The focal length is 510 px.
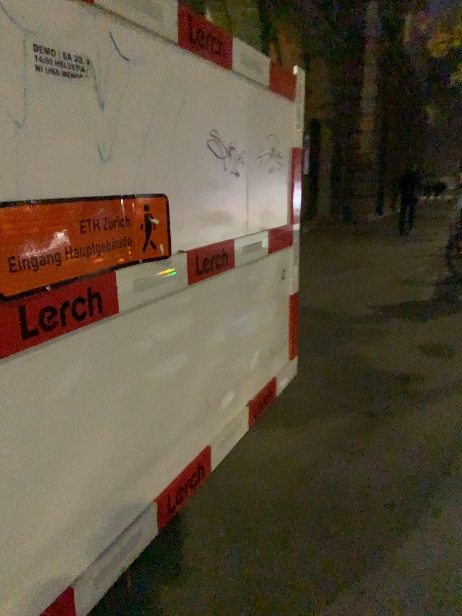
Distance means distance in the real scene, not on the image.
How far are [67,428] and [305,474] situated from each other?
1.38 metres

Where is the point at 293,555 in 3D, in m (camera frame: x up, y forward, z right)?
(-0.99, 1.99, 0.25)

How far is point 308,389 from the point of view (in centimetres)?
358

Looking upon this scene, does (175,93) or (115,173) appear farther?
(175,93)

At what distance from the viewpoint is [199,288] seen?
2.38m

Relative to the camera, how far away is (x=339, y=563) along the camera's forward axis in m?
1.94

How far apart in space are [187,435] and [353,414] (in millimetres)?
1299

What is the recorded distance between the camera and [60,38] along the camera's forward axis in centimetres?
143

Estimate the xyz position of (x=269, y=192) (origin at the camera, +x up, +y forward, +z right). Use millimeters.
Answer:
(669, 3131, 243)

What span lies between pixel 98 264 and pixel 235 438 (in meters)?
1.57

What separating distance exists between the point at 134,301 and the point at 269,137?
5.35 feet

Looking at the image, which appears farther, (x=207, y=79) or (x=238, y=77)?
(x=238, y=77)

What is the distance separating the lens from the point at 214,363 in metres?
2.58

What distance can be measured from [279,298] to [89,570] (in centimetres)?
230

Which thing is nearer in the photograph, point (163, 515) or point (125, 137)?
point (125, 137)

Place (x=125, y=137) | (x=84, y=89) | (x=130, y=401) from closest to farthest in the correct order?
(x=84, y=89), (x=125, y=137), (x=130, y=401)

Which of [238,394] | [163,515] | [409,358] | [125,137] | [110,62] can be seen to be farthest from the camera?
[409,358]

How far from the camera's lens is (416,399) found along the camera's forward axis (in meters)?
3.40

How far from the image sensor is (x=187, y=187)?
2184 mm

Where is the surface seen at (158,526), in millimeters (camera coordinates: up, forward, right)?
(-947, 2135, -299)

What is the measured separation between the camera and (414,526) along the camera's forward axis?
2.16 metres

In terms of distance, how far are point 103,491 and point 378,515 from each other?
1211 millimetres

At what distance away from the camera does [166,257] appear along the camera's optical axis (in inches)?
78.0
